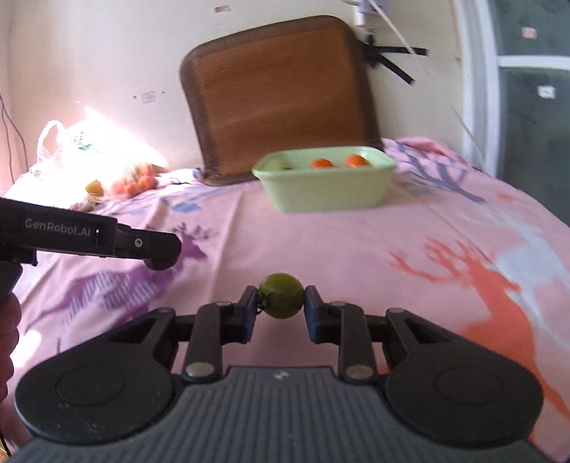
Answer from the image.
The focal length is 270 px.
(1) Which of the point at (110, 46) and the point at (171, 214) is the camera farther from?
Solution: The point at (110, 46).
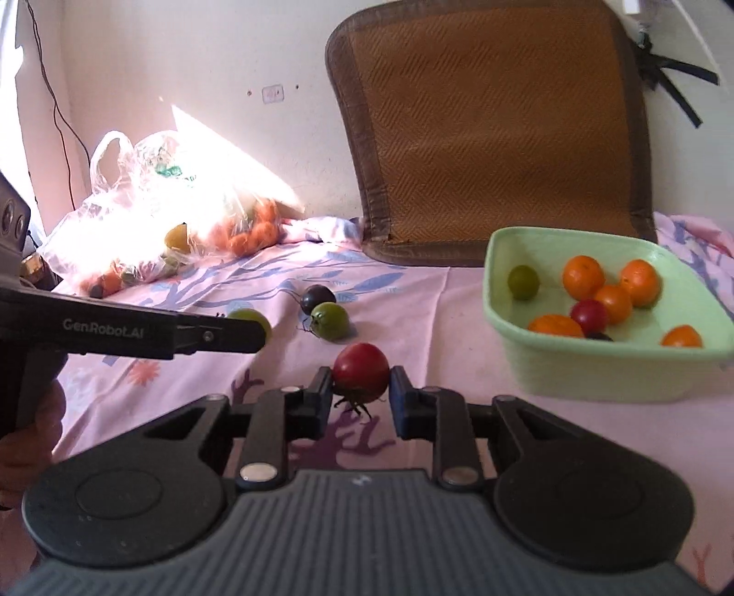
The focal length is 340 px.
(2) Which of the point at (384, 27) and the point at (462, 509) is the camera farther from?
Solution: The point at (384, 27).
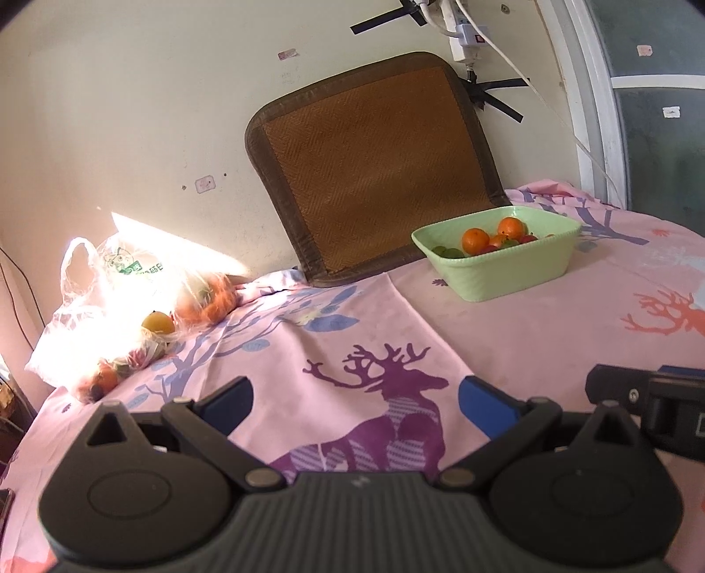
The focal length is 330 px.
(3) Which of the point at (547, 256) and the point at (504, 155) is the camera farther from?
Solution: The point at (504, 155).
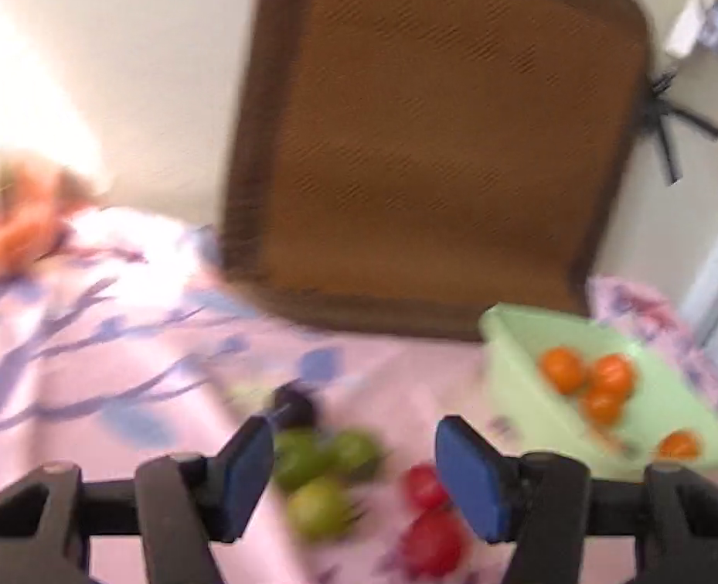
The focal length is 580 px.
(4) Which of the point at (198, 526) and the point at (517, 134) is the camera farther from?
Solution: The point at (517, 134).
